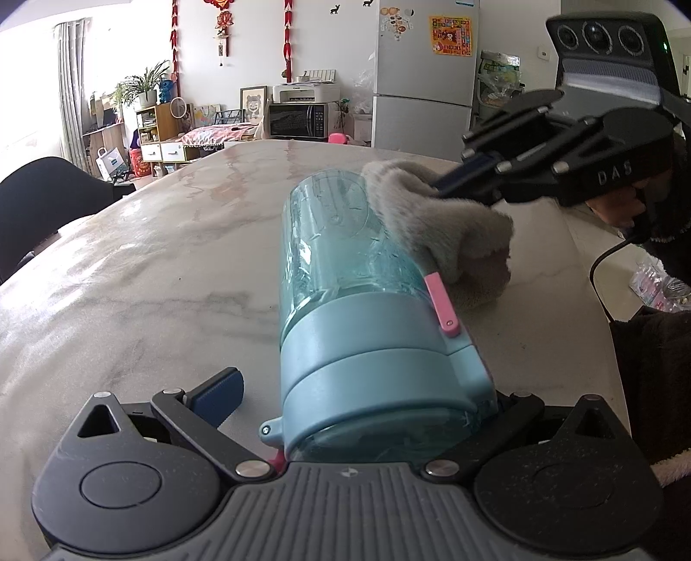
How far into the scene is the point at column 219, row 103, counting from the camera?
231.4 centimeters.

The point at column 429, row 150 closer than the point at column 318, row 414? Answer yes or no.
No.

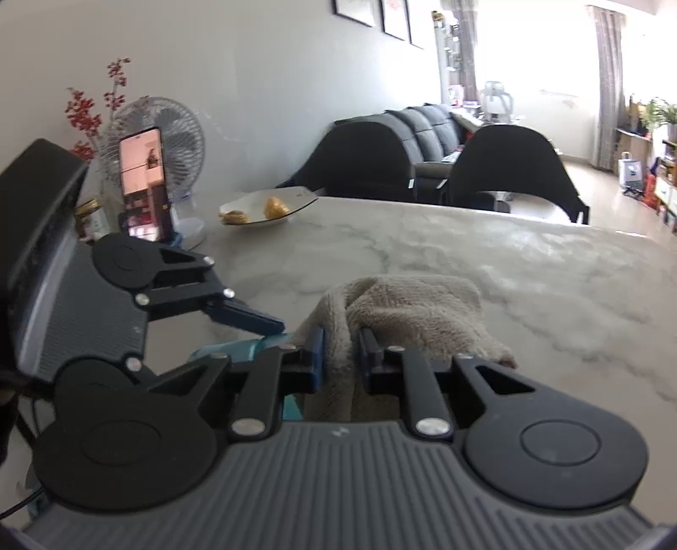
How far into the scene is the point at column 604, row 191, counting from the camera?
237.7 centimeters.

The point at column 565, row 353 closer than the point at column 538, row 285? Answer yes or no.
Yes.

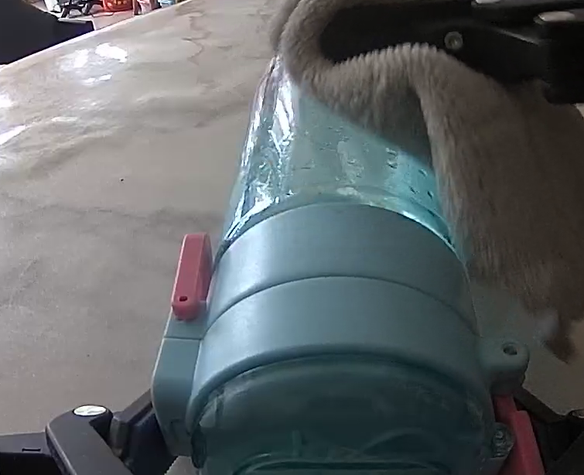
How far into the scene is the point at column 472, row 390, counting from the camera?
9.3 centimeters.

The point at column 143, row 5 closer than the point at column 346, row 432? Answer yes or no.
No.

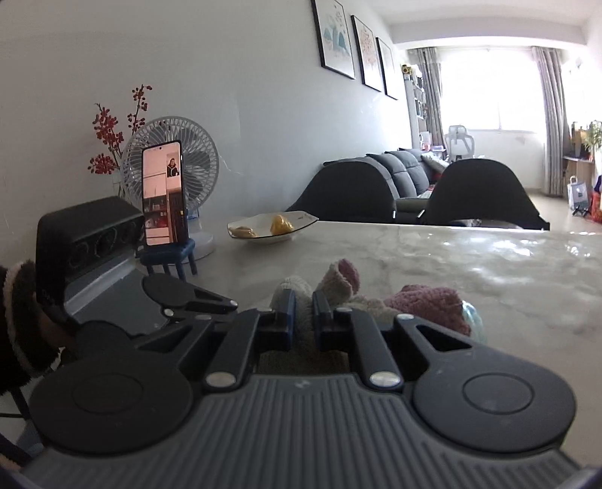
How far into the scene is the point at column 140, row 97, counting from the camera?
57.3 centimeters.

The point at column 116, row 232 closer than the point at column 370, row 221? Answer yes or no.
Yes.

